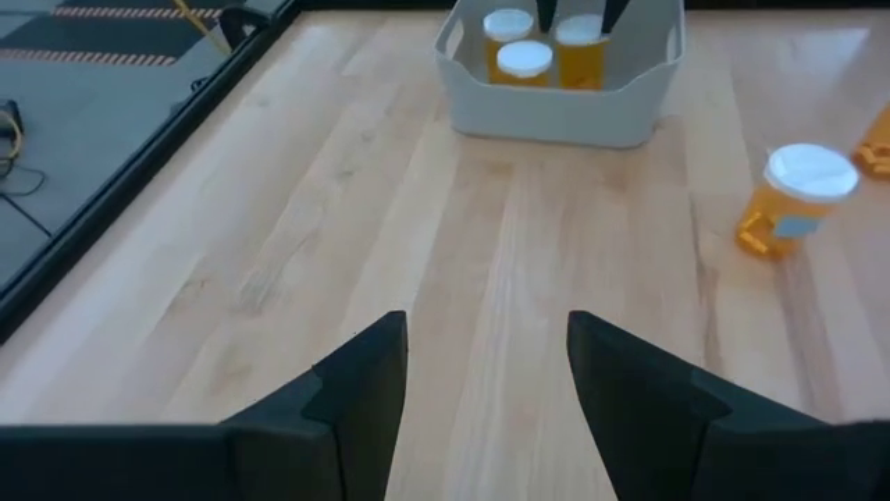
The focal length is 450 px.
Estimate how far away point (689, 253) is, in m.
0.316
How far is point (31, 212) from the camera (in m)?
1.795
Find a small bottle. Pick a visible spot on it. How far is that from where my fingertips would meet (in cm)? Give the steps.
Where the fingertips would meet: at (490, 333), depth ≈ 11.0 cm
Small bottle: at (811, 176), depth ≈ 26.1 cm
Ahead = object depth − fingertip depth = 26.1 − 11.0 = 15.1 cm
Right of the fingertips ≈ 20.3 cm
Down from the fingertips ≈ -6.5 cm
Distance = √(ahead² + right² + down²) = √(15.1² + 20.3² + (-6.5)²) = 26.1 cm
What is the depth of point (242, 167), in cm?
43.2
